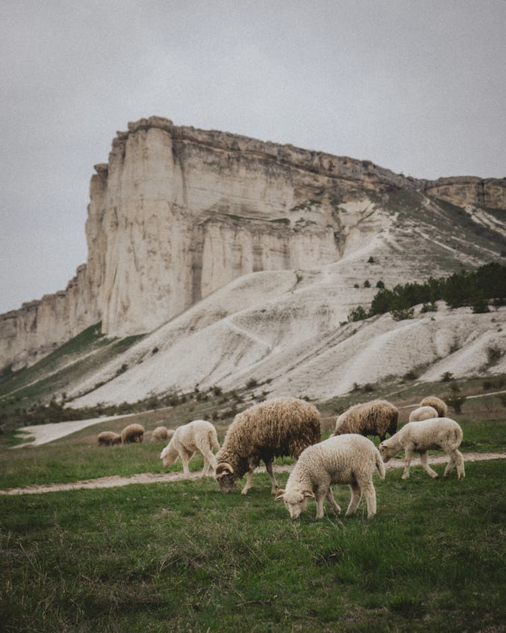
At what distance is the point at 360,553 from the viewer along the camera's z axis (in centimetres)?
570

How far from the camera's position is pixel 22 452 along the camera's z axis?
28406 mm

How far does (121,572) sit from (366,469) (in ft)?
14.3

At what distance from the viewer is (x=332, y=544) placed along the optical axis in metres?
6.09

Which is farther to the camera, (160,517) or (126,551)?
(160,517)

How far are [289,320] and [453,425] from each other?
5597cm

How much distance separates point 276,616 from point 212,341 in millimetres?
59718

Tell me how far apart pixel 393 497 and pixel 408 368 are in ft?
102

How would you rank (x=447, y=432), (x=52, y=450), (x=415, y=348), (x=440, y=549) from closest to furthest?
1. (x=440, y=549)
2. (x=447, y=432)
3. (x=52, y=450)
4. (x=415, y=348)

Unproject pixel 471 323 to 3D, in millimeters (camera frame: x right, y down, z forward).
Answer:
(19965, 648, 43594)

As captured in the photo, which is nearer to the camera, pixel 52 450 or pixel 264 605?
pixel 264 605

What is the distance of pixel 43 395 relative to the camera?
7700 centimetres

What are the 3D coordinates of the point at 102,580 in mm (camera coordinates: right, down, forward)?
(-1759, 3073, 5559)

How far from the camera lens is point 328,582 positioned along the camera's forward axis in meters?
5.31

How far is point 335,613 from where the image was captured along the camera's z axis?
466 centimetres

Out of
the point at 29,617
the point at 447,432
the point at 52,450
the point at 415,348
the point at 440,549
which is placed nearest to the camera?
the point at 29,617

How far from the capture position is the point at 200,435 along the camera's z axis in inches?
543

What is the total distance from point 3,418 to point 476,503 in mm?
66487

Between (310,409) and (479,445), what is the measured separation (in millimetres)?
7740

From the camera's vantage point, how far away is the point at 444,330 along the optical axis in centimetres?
4334

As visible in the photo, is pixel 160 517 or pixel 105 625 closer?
pixel 105 625

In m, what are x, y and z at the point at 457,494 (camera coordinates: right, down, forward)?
(3.79, 3.30, 8.82)

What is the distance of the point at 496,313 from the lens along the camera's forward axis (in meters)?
44.8
